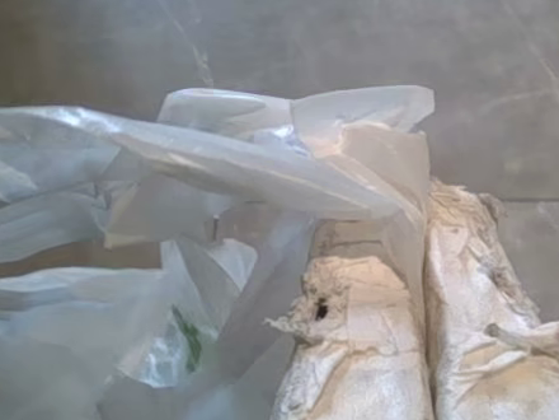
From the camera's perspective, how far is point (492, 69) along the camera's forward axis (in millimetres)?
892

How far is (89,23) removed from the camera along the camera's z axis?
993 millimetres

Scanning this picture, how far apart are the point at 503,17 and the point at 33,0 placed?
55.9cm

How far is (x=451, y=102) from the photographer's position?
871 mm

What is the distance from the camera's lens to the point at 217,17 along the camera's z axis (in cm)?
97.5

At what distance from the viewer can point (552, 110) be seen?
0.855 metres

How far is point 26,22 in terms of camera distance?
1.006 metres

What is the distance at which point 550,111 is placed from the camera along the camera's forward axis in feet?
2.801

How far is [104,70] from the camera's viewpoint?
952 millimetres

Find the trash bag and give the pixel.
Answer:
(95, 330)

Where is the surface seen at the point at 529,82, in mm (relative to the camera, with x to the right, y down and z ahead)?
(270, -137, 876)

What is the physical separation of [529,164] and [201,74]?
37.1cm

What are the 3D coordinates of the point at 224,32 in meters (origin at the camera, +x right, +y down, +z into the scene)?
(-0.062, -0.202, 0.962)
